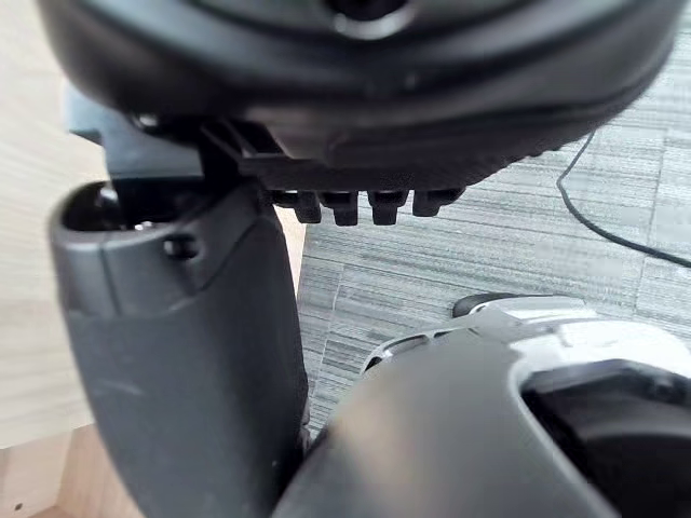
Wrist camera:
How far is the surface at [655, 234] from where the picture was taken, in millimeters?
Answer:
516 mm.
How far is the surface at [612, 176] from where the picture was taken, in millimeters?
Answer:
544 mm.
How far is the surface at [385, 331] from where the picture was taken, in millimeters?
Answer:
604 mm.
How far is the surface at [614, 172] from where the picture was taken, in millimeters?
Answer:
545 mm.
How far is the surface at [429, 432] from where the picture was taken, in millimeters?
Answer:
61 mm.
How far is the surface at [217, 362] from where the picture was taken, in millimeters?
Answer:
49 mm.
